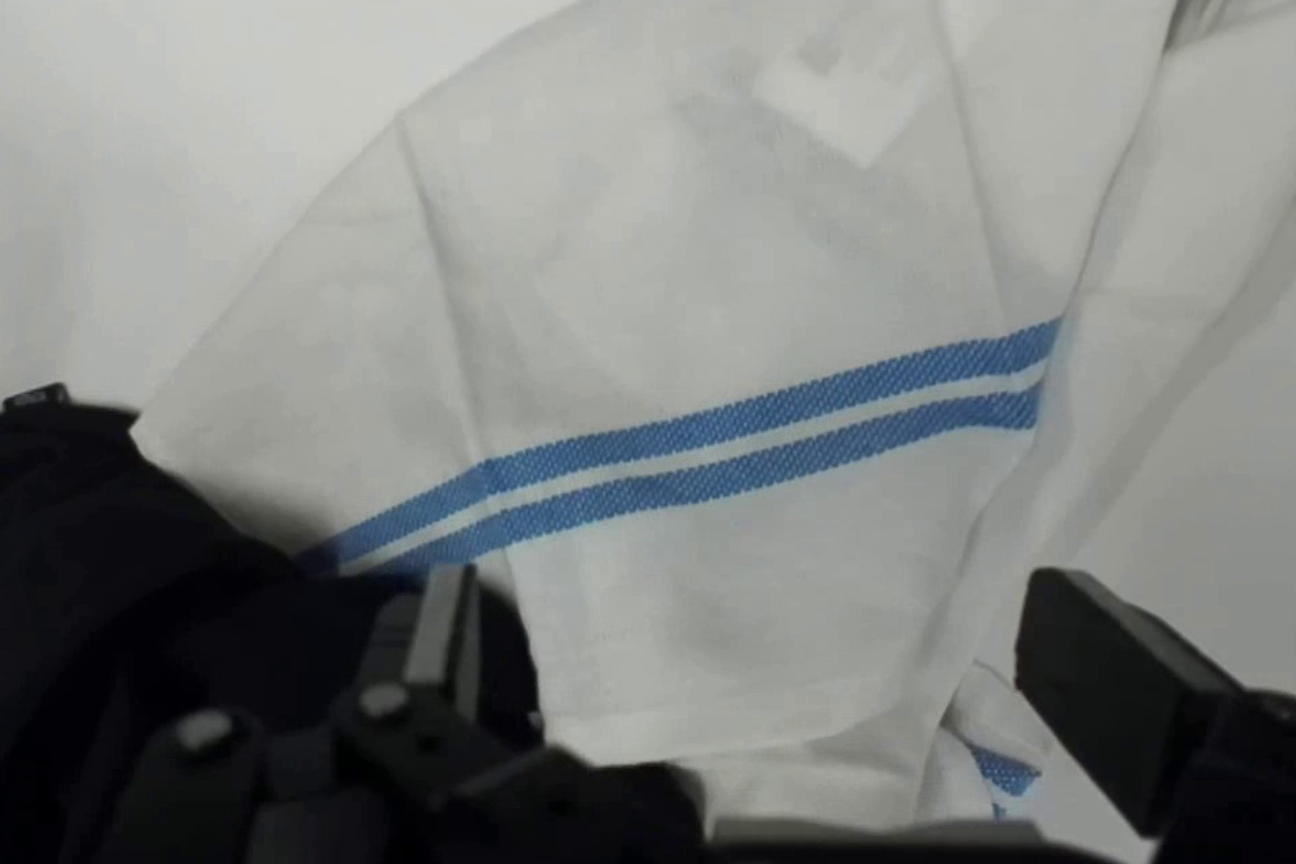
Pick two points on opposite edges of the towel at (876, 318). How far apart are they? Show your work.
Physical size ≈ 20.8 cm
Endpoints: (425, 96), (1121, 439)
Apparent size = √((1121 − 425)² + (439 − 96)²) = 776 px
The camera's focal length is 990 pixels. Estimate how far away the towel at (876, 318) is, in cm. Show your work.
Distance from the camera = focal length × physical size / apparent size = 990 × 20.8 / 776 = 26.5 cm
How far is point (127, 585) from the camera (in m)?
0.288
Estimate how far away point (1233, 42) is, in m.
0.212
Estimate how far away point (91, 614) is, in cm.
28.5
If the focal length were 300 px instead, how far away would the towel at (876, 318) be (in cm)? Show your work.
Distance from the camera = focal length × physical size / apparent size = 300 × 20.8 / 776 = 8.0 cm
